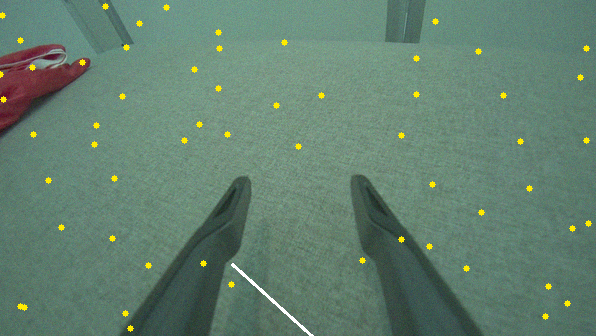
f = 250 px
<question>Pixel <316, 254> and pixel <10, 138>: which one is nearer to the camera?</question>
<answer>pixel <316, 254></answer>
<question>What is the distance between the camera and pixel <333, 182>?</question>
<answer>around 0.130 metres</answer>
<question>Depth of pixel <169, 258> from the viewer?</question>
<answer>around 0.116 metres</answer>
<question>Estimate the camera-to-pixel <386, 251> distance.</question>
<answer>around 0.075 metres</answer>
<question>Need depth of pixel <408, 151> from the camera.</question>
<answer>around 0.137 metres</answer>
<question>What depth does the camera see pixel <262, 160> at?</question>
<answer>around 0.150 metres</answer>
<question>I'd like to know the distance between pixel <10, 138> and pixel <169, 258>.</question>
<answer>around 0.291 metres</answer>
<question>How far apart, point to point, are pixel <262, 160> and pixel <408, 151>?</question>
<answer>around 0.082 metres</answer>
